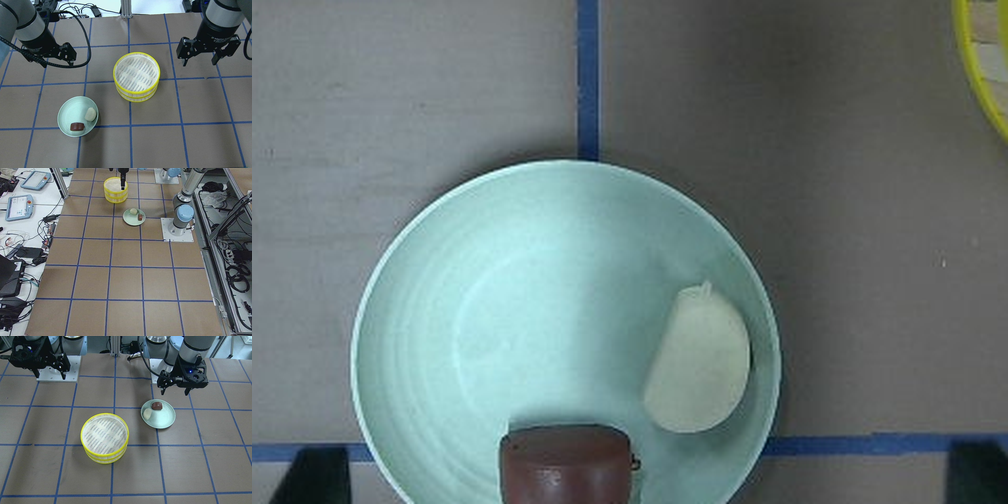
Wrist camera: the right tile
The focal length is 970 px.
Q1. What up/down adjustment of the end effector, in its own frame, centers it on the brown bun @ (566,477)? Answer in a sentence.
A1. In the wrist view, the vertical jog that puts the tool tip in line with the brown bun @ (566,477) is 13.4 centimeters down.

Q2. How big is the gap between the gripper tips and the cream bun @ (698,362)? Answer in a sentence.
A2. The cream bun @ (698,362) lies roughly 28.2 centimeters from the fingertips.

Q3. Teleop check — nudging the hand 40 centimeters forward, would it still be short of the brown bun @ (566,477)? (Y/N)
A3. N

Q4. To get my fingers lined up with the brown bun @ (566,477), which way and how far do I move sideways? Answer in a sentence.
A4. The sideways correction needed to align the end effector with the brown bun @ (566,477) is 1.3 centimeters left.

